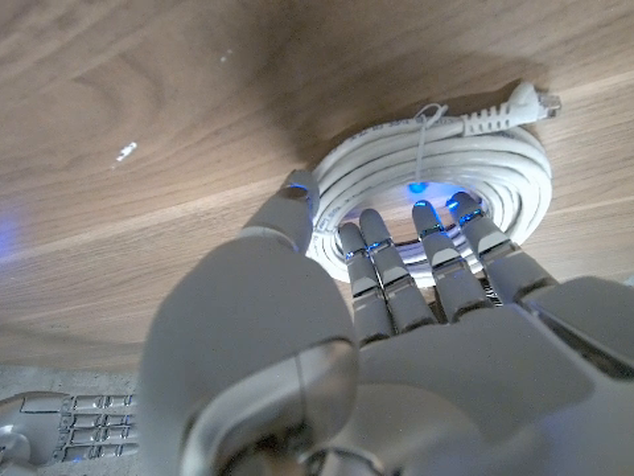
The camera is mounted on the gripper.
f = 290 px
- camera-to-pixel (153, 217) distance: 21.4 centimeters
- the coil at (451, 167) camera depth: 13.2 centimeters
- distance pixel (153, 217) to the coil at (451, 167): 19.3 centimeters
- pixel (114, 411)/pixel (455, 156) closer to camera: pixel (455, 156)
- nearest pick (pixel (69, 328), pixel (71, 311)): pixel (71, 311)
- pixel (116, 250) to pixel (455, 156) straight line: 26.2 centimeters
